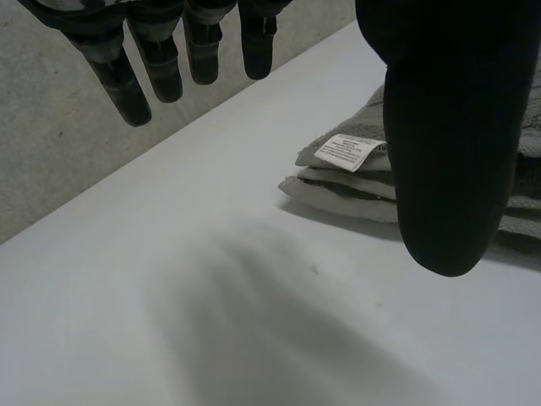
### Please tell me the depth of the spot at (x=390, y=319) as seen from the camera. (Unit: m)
0.208

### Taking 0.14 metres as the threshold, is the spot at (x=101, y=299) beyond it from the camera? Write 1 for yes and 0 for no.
1

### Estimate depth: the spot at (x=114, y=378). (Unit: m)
0.240

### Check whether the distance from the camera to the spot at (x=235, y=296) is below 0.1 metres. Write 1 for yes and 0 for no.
0

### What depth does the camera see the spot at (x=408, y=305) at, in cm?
21.1

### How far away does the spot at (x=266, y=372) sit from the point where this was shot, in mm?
208

